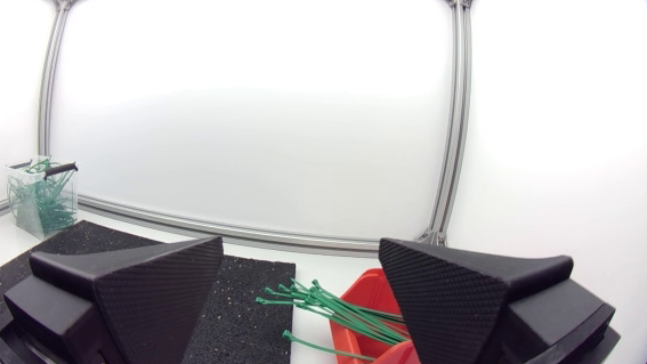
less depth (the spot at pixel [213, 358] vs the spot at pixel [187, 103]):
spot at pixel [213, 358]
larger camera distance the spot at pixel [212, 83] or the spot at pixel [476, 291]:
spot at pixel [212, 83]
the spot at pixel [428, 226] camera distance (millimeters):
686
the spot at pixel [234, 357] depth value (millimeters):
264
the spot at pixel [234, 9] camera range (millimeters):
526
